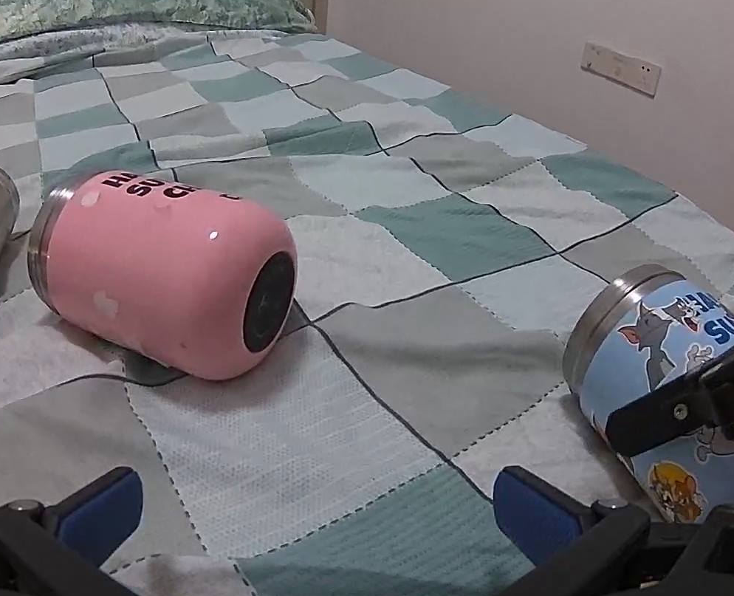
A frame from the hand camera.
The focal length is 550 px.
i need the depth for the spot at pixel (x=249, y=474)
7.9 inches
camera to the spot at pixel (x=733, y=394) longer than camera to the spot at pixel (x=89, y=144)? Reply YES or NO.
NO
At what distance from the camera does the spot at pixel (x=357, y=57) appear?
30.8 inches
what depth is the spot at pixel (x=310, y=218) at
14.7 inches
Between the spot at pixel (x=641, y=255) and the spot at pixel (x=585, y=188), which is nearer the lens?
The spot at pixel (x=641, y=255)
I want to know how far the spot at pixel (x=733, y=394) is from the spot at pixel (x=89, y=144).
21.1 inches
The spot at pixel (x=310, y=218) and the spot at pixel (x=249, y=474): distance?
8.4 inches
